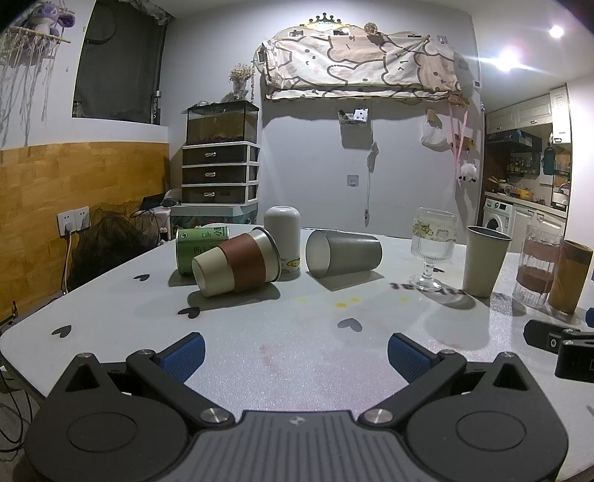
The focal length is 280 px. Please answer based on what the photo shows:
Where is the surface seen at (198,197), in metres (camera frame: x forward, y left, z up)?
(1.185, 0.448, 0.337)

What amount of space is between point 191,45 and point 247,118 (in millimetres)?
733

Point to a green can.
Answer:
[199, 247]

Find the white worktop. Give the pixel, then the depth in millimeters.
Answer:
(297, 334), 290 millimeters

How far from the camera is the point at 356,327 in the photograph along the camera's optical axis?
0.991 ft

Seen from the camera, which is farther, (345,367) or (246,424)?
(345,367)

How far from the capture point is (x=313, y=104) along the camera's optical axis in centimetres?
115.0

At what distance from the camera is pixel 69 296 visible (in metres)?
0.322

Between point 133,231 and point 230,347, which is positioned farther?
point 133,231

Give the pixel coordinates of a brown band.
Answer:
(238,265)

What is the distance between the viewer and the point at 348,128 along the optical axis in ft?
3.831

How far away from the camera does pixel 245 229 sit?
73.4 cm

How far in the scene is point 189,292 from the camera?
370 millimetres

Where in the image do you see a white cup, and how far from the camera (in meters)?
(283, 237), 0.436 meters

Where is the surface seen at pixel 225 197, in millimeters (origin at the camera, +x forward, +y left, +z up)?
(1168, 310, 323)

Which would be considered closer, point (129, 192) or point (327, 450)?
point (327, 450)

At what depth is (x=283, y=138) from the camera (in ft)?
4.076

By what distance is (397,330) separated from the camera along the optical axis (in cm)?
29.9

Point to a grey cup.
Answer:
[343, 258]

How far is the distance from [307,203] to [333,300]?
3.397ft

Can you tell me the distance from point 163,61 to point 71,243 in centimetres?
121.3

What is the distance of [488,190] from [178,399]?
146.13 inches
